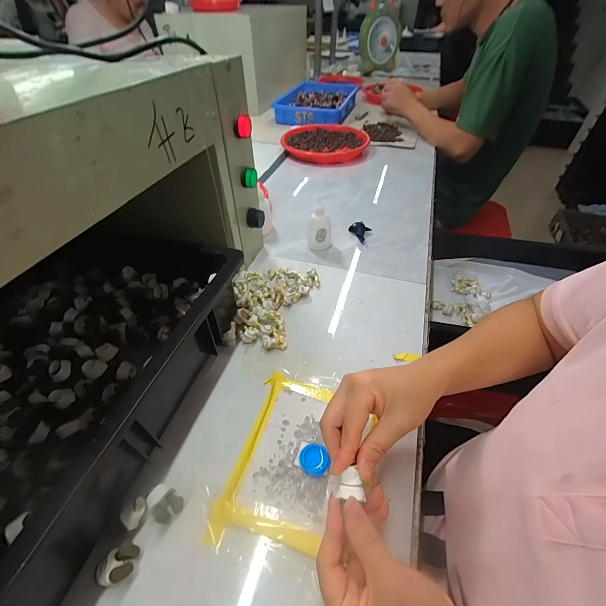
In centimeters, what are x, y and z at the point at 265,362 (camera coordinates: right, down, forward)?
(-4.9, 7.6, 38.7)

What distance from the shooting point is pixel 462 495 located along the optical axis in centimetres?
27.3

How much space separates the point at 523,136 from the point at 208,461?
47.62 inches

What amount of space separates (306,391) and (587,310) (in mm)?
279

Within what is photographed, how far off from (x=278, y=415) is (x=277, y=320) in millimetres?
130

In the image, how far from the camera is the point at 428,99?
3.881 ft

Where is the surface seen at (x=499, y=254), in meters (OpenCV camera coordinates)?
(0.460, -0.113, 0.706)

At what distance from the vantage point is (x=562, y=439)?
0.201 metres

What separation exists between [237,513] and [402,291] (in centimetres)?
36.5

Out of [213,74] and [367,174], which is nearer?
[213,74]

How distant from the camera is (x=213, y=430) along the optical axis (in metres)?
0.323

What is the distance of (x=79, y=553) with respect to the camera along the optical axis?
9.82 inches

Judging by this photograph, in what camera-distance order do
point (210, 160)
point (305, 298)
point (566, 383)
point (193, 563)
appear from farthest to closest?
1. point (305, 298)
2. point (210, 160)
3. point (193, 563)
4. point (566, 383)

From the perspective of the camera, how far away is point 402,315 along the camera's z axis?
1.449ft

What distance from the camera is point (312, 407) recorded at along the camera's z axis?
34.1 centimetres

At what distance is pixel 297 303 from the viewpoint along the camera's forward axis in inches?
18.13

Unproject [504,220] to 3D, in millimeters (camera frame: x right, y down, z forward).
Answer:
(820, -334, 1226)

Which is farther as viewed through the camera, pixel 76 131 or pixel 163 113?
pixel 163 113

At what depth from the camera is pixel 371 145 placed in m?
0.913

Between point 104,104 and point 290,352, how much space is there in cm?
30.2

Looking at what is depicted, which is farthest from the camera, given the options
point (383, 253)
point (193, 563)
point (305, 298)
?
point (383, 253)

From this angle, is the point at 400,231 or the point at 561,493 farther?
the point at 400,231

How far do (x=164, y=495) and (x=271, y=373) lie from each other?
0.158m
